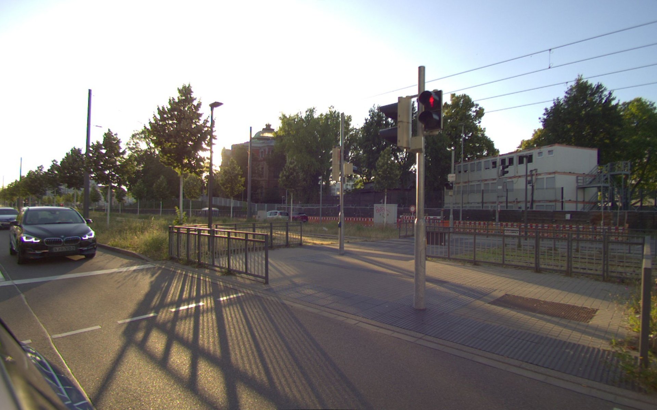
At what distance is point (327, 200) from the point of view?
77.2m

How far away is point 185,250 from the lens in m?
10.1

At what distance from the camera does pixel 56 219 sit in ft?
37.3

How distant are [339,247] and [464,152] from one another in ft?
163

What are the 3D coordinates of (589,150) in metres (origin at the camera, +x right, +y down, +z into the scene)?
(28.03, -5.47, 36.01)

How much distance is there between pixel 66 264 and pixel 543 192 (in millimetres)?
40158

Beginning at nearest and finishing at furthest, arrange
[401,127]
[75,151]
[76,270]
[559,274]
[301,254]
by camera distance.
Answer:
[401,127] < [559,274] < [76,270] < [301,254] < [75,151]

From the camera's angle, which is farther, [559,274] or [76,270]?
[76,270]

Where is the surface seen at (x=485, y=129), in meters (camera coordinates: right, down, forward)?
(29.06, -13.06, 61.41)

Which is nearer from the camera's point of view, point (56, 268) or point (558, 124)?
point (56, 268)

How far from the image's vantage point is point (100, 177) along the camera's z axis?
64.8 feet

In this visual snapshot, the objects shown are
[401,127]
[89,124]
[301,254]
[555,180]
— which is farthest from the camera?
[555,180]

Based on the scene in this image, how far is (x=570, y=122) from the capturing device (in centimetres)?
4186

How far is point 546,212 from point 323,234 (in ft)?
69.2

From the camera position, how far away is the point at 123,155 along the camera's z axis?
20.9 meters

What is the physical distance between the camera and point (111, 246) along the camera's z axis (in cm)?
1246

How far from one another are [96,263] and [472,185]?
44500mm

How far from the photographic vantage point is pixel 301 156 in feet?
210

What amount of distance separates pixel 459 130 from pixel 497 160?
53.2 ft

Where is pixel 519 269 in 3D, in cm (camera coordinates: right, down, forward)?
(470, 153, 819)

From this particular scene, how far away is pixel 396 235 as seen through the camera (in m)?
20.1

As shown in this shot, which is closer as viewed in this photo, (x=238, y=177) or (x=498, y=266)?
(x=498, y=266)

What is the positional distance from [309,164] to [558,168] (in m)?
40.1
